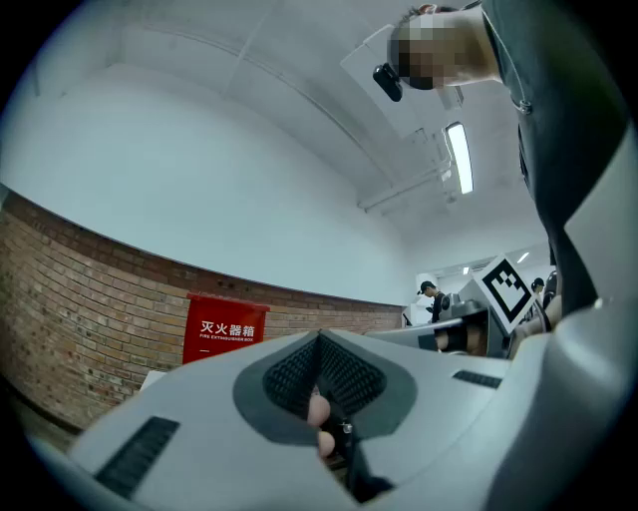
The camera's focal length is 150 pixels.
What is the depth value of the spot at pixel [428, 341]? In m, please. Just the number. 0.111
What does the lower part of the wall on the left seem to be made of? It seems to be made of bricks.
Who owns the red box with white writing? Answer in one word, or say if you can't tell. Unknown
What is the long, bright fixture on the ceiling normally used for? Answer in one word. Lighting
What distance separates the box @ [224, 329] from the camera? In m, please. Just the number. 0.519
